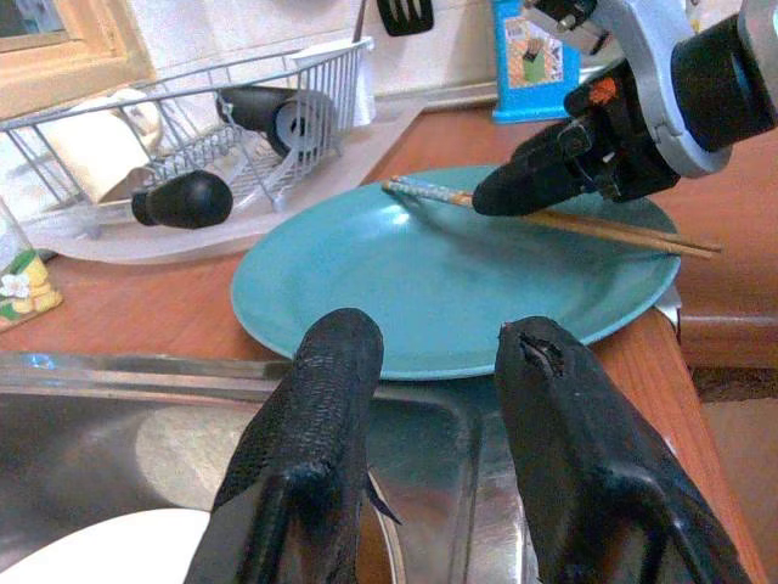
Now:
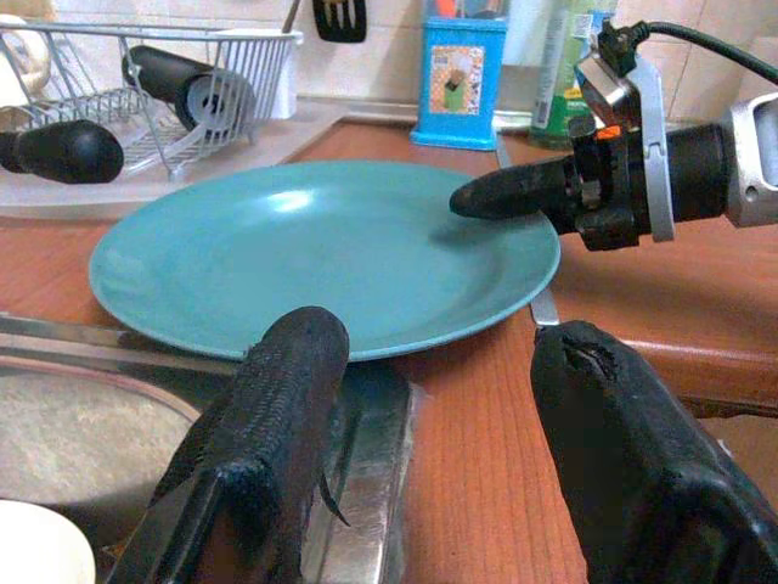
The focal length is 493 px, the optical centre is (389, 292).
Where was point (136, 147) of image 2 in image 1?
[240, 181]
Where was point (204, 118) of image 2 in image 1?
[295, 143]
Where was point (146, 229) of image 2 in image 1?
[263, 264]
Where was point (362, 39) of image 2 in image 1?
[431, 26]
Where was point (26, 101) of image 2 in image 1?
[147, 160]
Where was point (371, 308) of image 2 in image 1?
[478, 313]
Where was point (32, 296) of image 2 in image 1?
[180, 336]
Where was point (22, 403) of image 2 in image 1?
[188, 432]
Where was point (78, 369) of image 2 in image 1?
[227, 400]
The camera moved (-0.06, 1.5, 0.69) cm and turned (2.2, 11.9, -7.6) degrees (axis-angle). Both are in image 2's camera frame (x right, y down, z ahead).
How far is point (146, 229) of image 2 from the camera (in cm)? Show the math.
Match in image 1: (263, 264)
Lens distortion: small
With the camera's turn undone = (263, 264) rotated by (-2.2, -11.9, 7.6) degrees = (151, 257)
Shift in y = 257 − 229 = 28 px
Pixels from centre = 257 − 292 = -35 px
Depth = (focal length × move down − pixels from centre × move ahead) / shift = (493 × 1.5 − (-35) × 0.69) / 28 = (739.5 − (-24.15)) / 28 = 763.65 / 28 = 27.3 cm
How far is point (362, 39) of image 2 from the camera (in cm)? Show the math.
Match in image 1: (431, 26)
Lens distortion: small
With the camera's turn undone = (431, 26) rotated by (-2.2, -11.9, 7.6) degrees = (362, 52)
Shift in y = 52 − 39 = 13 px
Pixels from centre = 52 − 292 = -240 px
Depth = (focal length × move down − pixels from centre × move ahead) / shift = (493 × 1.5 − (-240) × 0.69) / 13 = (739.5 − (-165.6)) / 13 = 905.1 / 13 = 69.6 cm
